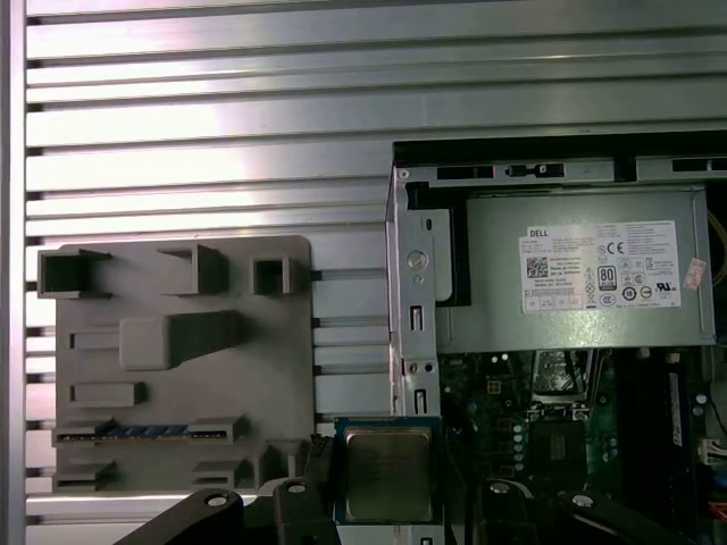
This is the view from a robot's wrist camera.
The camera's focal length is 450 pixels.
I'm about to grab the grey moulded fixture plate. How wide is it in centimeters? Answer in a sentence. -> The grey moulded fixture plate has a width of 21.8 cm.
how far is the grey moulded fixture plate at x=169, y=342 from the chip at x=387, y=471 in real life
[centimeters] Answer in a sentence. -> The segment joining the chip and the grey moulded fixture plate has a length of 14.6 cm.
